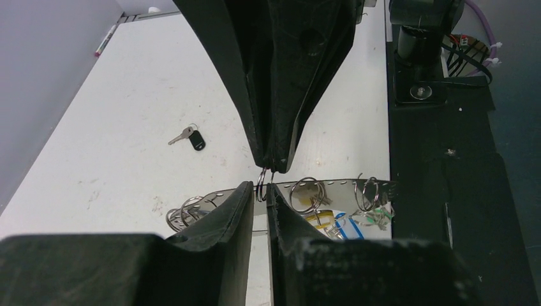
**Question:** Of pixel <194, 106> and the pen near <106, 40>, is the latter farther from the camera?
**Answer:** yes

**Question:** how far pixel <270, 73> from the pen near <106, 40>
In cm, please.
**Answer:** Roughly 85.6 centimetres in a straight line.

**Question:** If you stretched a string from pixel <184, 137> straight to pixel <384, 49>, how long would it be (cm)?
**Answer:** I get 39.2 centimetres.

